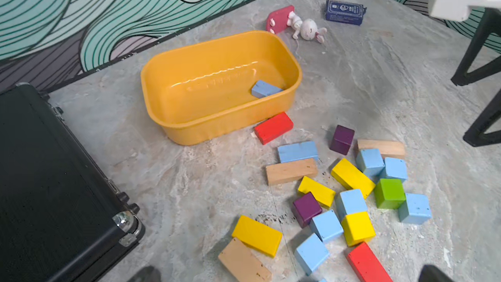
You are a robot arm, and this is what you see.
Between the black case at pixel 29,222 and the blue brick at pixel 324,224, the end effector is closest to the blue brick.
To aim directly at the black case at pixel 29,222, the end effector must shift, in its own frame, down.
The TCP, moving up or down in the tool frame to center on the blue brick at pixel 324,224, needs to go 0.162 m down.
